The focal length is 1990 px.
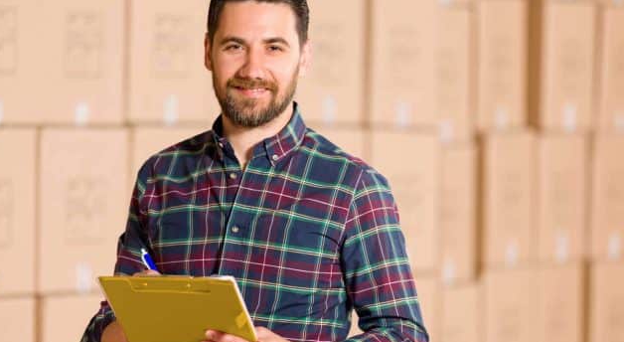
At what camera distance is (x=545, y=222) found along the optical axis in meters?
6.58

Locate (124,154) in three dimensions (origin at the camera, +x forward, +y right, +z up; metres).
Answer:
(4.88, -0.46, 0.04)

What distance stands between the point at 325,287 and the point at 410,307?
13 centimetres

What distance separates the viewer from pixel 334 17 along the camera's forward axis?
5.49m

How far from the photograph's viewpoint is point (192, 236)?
2900 millimetres

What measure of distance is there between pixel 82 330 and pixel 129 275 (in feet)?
7.18

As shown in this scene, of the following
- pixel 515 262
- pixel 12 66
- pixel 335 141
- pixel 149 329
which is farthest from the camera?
pixel 515 262

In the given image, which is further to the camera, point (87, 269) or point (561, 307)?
point (561, 307)

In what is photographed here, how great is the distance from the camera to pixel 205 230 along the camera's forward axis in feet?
9.48

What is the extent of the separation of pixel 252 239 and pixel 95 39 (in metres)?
2.02

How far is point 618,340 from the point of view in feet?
22.5

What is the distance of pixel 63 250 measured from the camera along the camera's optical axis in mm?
4746

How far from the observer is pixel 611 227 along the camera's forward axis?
6848 mm

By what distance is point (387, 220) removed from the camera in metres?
2.88

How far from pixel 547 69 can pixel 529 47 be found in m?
0.15

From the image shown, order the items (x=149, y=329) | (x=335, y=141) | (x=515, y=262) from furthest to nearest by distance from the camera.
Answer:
1. (x=515, y=262)
2. (x=335, y=141)
3. (x=149, y=329)

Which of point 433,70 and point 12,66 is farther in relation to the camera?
point 433,70

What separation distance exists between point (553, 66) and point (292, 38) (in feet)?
12.3

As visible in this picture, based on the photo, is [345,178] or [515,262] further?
[515,262]

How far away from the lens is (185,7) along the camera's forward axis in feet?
16.3

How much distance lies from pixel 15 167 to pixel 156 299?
209 cm

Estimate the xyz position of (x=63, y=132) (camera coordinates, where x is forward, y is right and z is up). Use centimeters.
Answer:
(473, -59, 9)

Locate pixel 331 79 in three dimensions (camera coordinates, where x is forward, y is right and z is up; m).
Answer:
(5.47, 0.05, 0.25)
